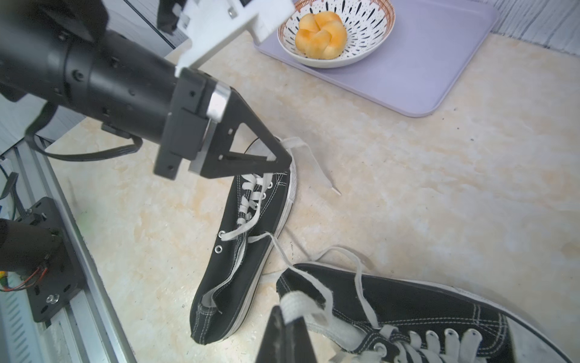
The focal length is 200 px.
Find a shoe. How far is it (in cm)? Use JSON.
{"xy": [262, 195], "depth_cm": 26.0}
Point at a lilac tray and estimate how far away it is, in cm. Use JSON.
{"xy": [405, 77], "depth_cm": 32.4}
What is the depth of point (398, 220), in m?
0.249
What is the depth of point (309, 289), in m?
0.209
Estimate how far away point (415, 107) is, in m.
0.300
